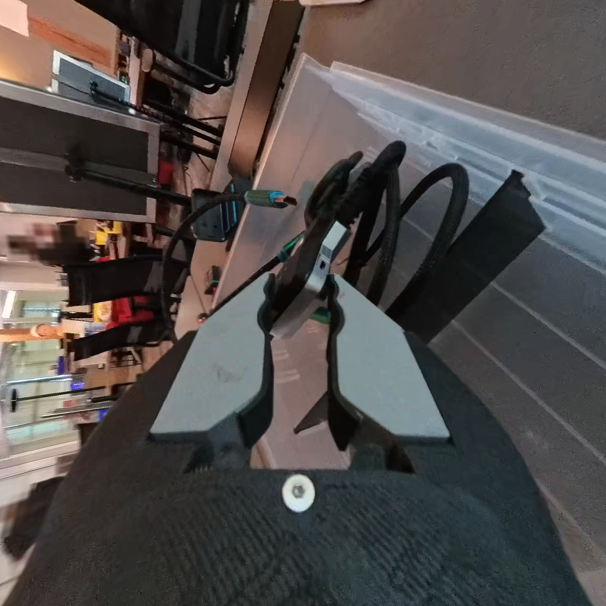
Would you say the surface at [319, 426] sits under 200 millimeters away from the camera?
No

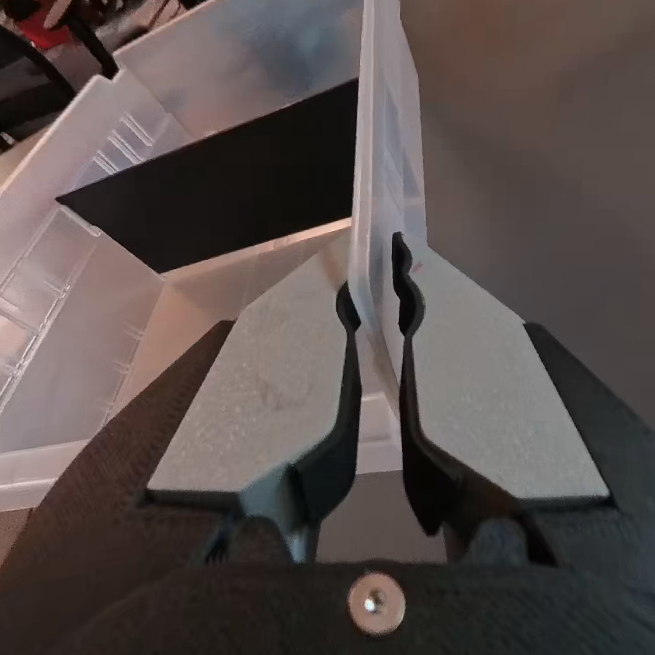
Would you say the black insert at [215, 183] sits under 170 millimeters away from the camera?
No

